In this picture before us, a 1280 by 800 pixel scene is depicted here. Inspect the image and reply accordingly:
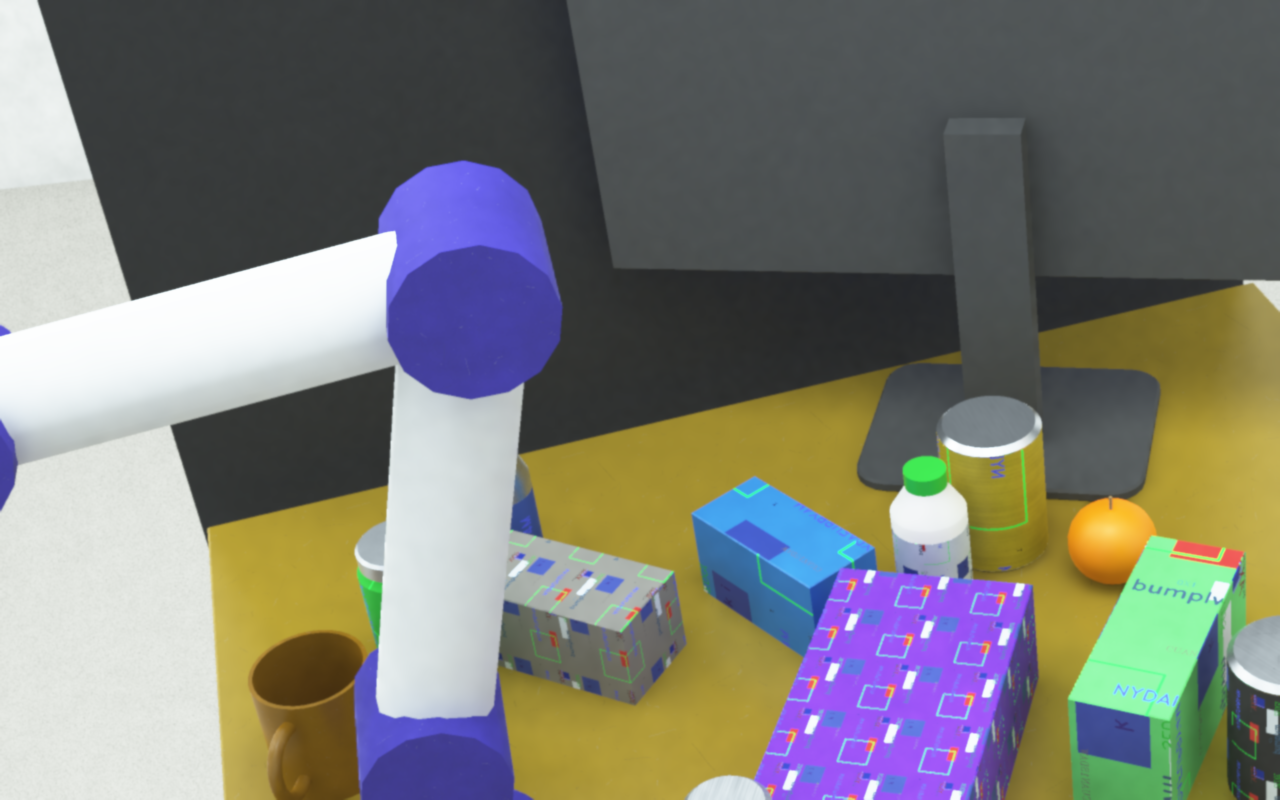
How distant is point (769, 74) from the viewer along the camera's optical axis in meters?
1.644

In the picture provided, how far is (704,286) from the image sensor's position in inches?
72.90

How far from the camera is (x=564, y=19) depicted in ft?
5.600

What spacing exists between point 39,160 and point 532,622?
325.5 cm

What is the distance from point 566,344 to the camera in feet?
6.083

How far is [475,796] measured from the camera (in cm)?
133.5

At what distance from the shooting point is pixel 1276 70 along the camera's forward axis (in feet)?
5.029

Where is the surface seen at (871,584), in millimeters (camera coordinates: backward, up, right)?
(-1505, -124, 155)

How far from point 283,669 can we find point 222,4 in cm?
49.0

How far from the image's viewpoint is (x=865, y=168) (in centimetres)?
166.6

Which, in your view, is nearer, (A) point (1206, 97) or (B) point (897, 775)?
(B) point (897, 775)

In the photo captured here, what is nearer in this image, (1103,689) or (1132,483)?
(1103,689)

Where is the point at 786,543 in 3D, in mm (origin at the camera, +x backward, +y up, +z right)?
(-1571, -100, 102)

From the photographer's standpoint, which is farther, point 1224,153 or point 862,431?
point 862,431

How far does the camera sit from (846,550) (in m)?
1.554

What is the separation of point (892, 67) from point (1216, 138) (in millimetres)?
233

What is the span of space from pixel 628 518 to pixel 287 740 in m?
0.375
